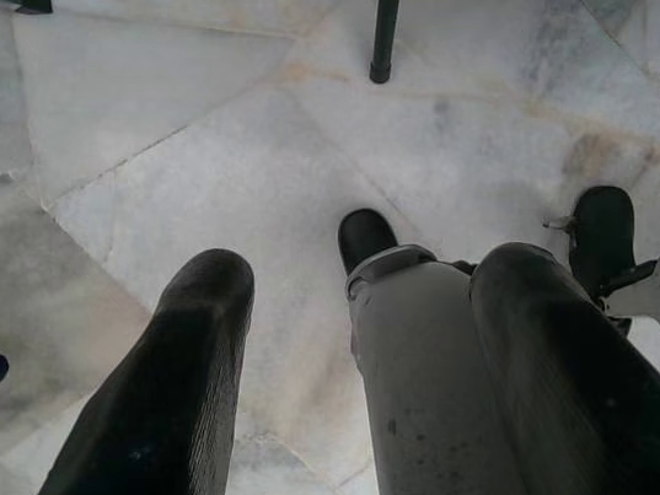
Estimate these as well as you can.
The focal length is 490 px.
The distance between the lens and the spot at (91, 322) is 61 cm.
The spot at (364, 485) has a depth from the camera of 63 cm.
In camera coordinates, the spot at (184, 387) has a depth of 6 cm.
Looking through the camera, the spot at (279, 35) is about 57 cm away.
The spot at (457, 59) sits 58 cm from the camera.
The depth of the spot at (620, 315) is 51 cm.
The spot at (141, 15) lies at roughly 57 cm from the camera.
